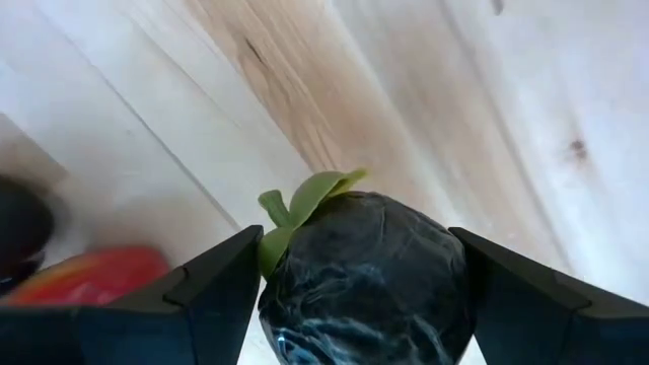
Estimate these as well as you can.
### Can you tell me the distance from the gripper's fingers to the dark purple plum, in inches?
1.3 in

